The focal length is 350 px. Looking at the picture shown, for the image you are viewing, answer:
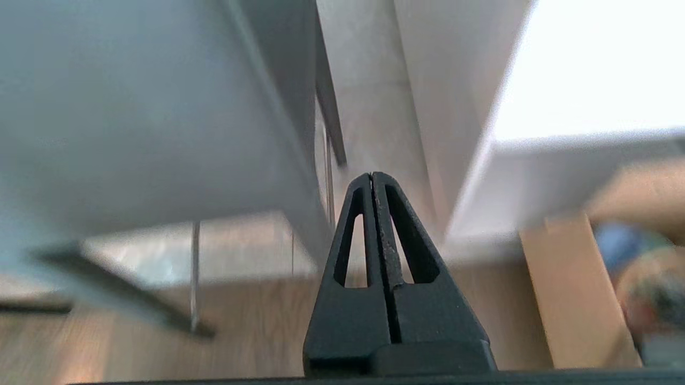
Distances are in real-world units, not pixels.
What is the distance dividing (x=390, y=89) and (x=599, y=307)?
0.817 metres

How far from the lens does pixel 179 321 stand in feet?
2.298

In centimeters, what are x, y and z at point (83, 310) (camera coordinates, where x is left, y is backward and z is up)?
(67.5, -87.4, -29.4)

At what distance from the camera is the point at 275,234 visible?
913 mm

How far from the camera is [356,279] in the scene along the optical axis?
82.7 centimetres

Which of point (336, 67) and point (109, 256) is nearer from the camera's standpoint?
point (109, 256)

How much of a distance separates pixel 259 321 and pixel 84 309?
1.565 feet

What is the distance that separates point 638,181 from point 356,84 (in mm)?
812

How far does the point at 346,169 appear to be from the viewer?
985 mm

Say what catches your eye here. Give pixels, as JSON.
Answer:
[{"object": "white shelf panel", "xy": [481, 161]}]

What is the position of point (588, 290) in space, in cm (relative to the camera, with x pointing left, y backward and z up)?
(-39.1, -54.9, -15.1)

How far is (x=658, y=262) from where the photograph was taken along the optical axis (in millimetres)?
579

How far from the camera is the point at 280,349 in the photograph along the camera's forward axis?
2.552ft

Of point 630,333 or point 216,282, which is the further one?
point 216,282

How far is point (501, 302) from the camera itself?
2.520 ft

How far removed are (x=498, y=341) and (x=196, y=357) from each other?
67.9 cm

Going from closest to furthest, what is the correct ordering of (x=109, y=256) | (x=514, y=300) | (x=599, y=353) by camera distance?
1. (x=599, y=353)
2. (x=514, y=300)
3. (x=109, y=256)

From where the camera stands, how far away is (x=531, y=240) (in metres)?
0.651
